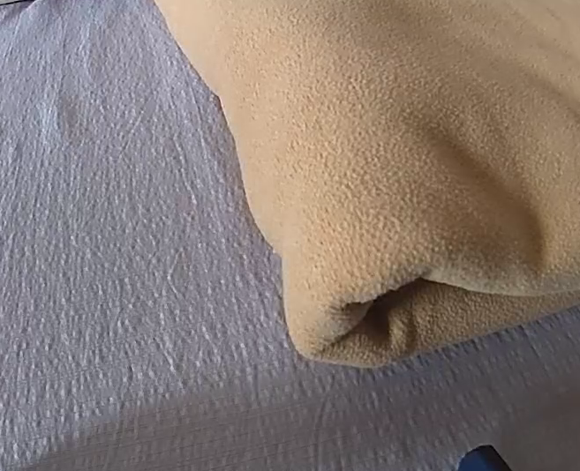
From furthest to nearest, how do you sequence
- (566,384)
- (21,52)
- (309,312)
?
(21,52) → (566,384) → (309,312)

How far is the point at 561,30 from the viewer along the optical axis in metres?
0.170

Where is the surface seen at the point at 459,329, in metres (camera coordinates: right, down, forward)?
(0.038, 0.020, 0.117)

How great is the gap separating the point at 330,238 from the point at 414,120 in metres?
0.034

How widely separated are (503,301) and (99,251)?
10.6 centimetres

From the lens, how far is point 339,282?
0.313 ft

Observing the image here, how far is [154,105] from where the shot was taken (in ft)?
0.662

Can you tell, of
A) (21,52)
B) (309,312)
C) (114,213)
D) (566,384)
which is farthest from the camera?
(21,52)

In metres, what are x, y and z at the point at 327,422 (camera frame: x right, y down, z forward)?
(0.009, 0.041, 0.116)

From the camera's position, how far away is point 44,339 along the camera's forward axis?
0.124 meters

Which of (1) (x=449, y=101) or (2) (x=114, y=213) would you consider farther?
(2) (x=114, y=213)

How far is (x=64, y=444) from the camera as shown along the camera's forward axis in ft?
0.348

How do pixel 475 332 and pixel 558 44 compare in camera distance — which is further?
pixel 558 44

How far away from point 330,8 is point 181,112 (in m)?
0.080

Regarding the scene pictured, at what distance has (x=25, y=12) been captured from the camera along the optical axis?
28.3 cm

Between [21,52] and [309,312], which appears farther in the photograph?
[21,52]

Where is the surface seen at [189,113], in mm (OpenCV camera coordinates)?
(-37, -46, 199)

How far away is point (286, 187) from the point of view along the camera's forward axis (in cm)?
11.2

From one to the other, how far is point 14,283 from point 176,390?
0.057 meters

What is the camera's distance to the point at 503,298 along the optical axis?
11.7 centimetres

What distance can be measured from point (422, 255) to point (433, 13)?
0.094 meters

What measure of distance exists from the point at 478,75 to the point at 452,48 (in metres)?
0.013

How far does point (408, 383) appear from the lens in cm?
12.5
